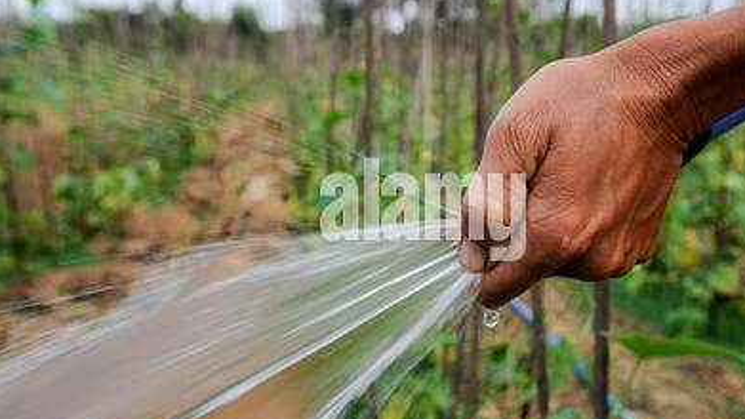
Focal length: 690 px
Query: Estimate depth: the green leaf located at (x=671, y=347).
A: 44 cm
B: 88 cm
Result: A
